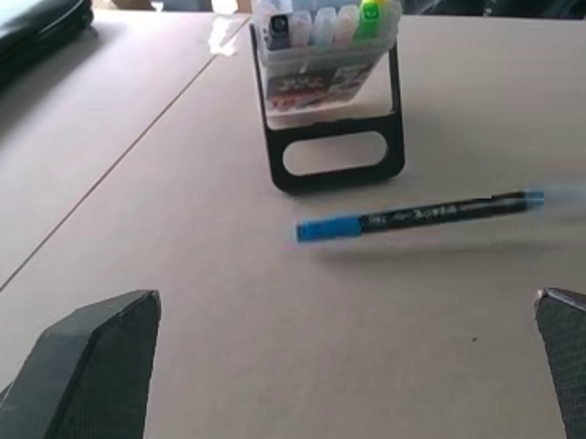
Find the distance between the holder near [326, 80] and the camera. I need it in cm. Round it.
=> 37 centimeters
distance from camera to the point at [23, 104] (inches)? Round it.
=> 20 inches
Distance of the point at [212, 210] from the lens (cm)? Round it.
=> 37 centimeters
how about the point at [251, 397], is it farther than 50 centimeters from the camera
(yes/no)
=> No
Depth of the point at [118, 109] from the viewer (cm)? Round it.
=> 49 centimeters
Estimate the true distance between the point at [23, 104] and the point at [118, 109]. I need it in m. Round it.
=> 0.08 meters
